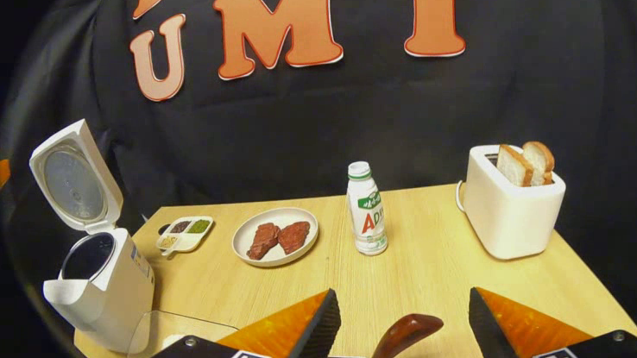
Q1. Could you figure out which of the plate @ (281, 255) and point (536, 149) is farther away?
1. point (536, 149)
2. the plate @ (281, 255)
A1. 2

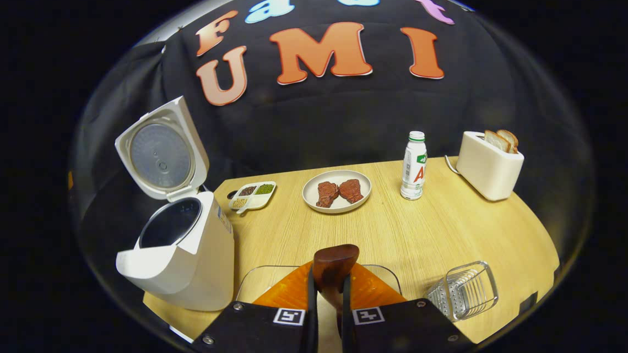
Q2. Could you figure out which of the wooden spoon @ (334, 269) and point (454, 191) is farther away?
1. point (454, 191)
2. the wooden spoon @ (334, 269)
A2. 1

